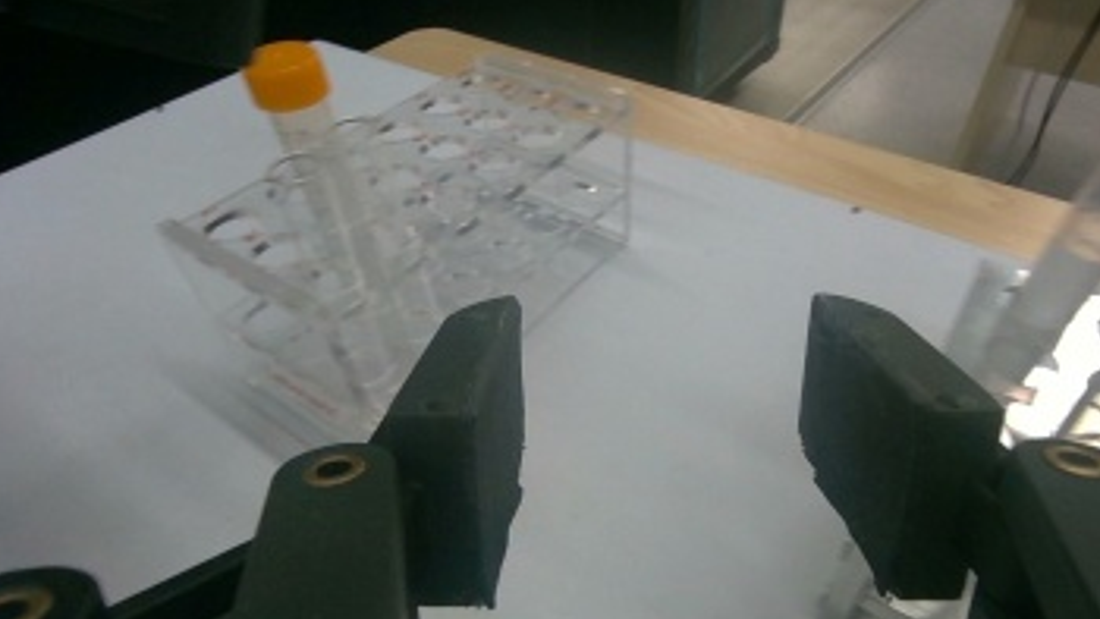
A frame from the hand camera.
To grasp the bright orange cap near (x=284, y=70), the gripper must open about 2.0 centimeters.
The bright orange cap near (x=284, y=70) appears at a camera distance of 17.9 centimeters.
